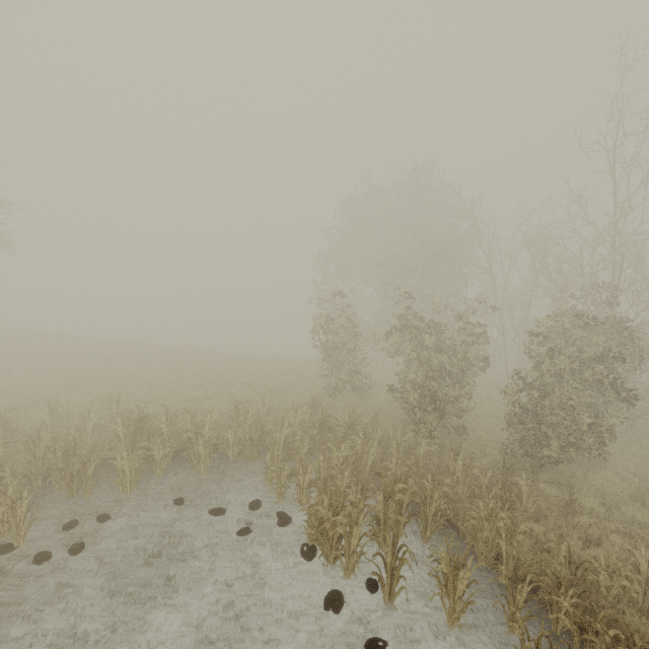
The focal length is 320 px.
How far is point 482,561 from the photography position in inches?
306

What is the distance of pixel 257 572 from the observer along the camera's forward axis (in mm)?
7352

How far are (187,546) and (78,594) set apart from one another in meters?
2.10

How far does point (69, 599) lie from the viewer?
6.41 meters

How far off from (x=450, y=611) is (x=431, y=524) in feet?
9.07

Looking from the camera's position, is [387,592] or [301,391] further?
[301,391]

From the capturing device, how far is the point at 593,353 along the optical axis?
33.0ft

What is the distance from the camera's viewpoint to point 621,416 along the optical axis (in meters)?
10.6

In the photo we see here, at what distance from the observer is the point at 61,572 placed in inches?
273

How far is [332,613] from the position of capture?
21.7 ft

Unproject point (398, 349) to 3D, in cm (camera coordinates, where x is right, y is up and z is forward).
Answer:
(317, -107, 1399)

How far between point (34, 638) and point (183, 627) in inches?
97.5

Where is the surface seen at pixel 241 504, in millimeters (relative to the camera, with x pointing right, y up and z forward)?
(-2404, -5235, 9438)

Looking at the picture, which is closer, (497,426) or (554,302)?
(554,302)

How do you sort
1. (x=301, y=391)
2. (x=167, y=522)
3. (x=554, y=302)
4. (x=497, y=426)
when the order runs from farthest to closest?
(x=301, y=391) > (x=497, y=426) > (x=554, y=302) > (x=167, y=522)

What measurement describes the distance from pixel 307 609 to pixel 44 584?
214 inches

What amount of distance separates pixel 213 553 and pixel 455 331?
12.4m

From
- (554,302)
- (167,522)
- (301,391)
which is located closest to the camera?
(167,522)

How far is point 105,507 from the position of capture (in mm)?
8859

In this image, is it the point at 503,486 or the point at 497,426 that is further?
the point at 497,426

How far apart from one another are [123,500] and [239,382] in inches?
394

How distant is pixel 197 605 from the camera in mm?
6523
